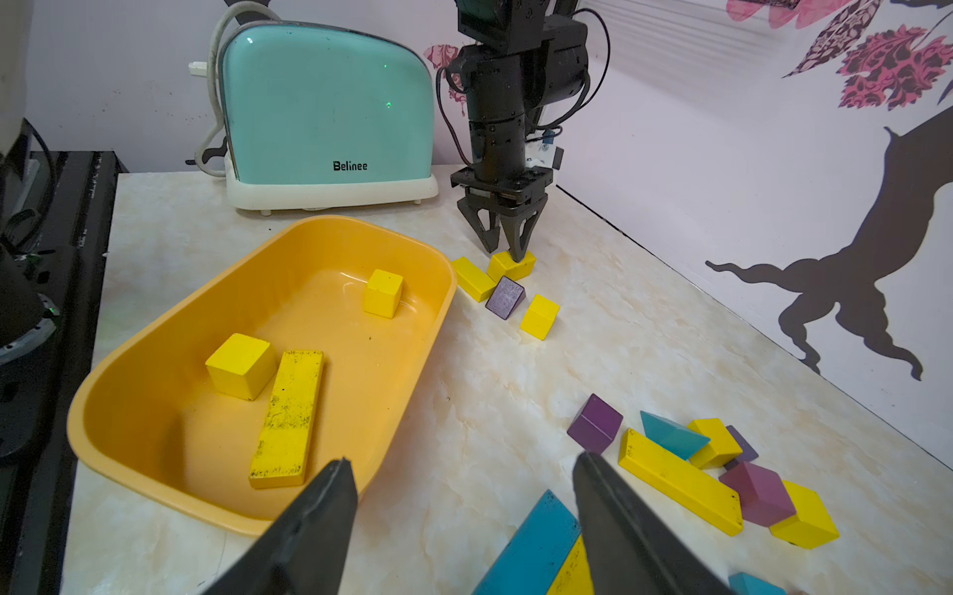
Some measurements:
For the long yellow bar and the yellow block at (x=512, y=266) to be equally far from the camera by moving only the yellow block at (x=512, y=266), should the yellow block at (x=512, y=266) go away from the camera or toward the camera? toward the camera
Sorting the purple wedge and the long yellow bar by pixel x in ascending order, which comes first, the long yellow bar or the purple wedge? the purple wedge
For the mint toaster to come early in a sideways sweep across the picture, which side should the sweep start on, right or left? left
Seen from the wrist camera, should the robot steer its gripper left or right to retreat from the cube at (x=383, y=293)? right
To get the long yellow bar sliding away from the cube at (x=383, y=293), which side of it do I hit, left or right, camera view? left
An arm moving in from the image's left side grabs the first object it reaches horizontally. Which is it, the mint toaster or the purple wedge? the mint toaster
